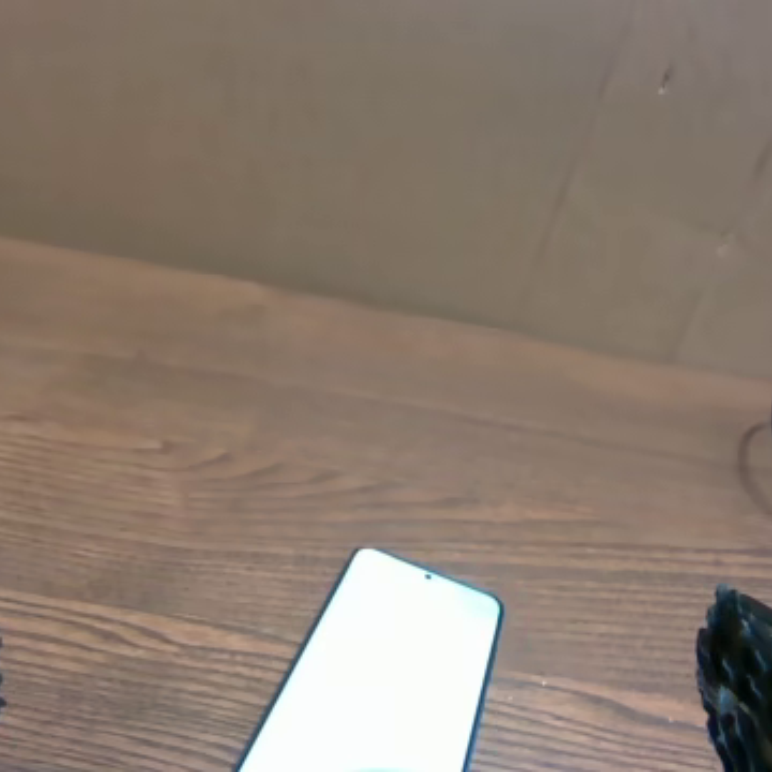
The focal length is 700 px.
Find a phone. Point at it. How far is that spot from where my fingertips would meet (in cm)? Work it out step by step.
Where the fingertips would meet: at (320, 633), depth ≈ 9.5 cm
Phone: at (376, 708), depth ≈ 26.5 cm
Ahead = object depth − fingertip depth = 26.5 − 9.5 = 17.0 cm
Right of the fingertips ≈ 1.9 cm
Down from the fingertips ≈ 8.9 cm
Total distance = √(ahead² + right² + down²) = √(17.0² + 1.9² + 8.9²) = 19.3 cm
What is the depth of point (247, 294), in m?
0.592
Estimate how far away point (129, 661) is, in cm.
27.4
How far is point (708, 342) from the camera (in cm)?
61.9
